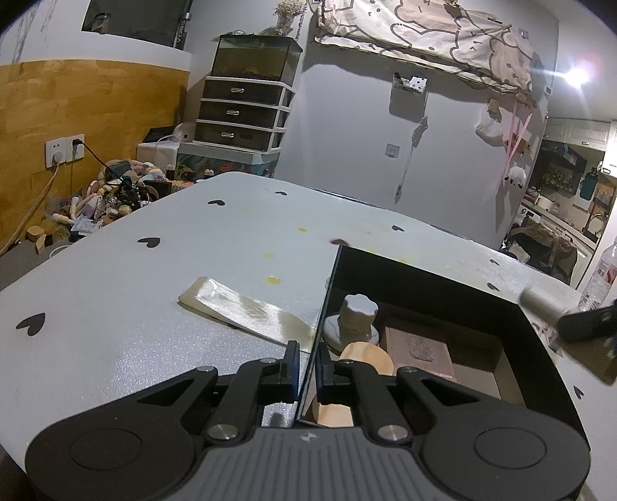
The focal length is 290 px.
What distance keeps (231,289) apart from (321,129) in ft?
3.471

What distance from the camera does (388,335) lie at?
0.233 metres

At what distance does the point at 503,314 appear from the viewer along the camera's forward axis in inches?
9.31

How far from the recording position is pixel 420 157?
3.472ft

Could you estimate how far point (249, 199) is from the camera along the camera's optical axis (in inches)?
19.45

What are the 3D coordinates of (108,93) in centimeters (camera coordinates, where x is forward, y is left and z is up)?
(65.4, 69.2, 65.4)

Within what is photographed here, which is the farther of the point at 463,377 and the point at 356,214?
the point at 356,214

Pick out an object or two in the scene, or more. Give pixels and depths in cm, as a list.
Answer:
- open black box (442,281): 23.6 cm
- flat cream plastic strip (238,307): 23.2 cm
- white knob-topped bottle (353,320): 21.9 cm
- brown embossed block (418,346): 22.8 cm

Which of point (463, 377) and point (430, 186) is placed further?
point (430, 186)

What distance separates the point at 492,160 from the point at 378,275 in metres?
1.155

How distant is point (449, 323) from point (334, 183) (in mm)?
1045

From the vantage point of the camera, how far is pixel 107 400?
0.434 feet

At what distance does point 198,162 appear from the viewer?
3.104 ft

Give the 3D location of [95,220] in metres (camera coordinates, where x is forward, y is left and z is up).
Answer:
(0.643, 0.606, 0.175)

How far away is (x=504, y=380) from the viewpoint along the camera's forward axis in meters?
0.214

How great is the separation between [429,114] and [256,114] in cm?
69.0

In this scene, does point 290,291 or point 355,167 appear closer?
point 290,291

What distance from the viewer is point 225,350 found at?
0.650 ft
